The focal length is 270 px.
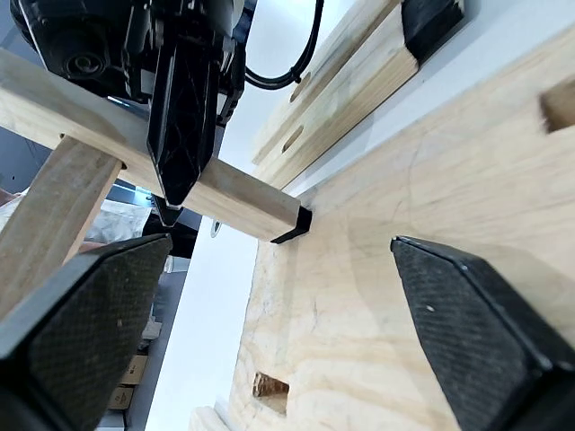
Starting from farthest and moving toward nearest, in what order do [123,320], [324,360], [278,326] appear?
[278,326]
[324,360]
[123,320]

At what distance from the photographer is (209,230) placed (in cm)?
44.4

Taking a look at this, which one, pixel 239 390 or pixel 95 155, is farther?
pixel 239 390

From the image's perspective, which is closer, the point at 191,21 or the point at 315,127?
the point at 191,21

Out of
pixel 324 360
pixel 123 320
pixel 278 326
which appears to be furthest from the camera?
pixel 278 326

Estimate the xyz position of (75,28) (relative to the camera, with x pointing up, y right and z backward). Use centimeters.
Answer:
(10.3, -10.8, -13.8)

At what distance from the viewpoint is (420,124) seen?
126 millimetres

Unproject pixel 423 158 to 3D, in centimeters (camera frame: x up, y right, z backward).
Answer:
(3.0, 5.8, -11.6)

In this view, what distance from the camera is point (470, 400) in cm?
6.2

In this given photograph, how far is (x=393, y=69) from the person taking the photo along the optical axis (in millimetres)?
151

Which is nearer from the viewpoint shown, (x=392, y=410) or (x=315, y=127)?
(x=392, y=410)

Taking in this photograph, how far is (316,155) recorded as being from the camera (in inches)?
8.37

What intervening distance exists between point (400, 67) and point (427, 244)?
0.391ft

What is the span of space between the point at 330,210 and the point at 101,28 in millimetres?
155

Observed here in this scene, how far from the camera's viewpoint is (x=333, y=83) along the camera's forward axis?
0.641ft

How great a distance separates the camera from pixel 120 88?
0.17 m

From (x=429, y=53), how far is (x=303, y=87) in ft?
0.38

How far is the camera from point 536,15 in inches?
3.95

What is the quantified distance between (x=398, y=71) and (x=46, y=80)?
0.593ft

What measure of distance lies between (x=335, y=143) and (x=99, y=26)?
15.1cm

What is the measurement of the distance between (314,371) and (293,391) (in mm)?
19

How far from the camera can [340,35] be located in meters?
0.21

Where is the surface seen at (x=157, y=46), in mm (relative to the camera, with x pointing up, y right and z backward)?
(86, -61, -128)
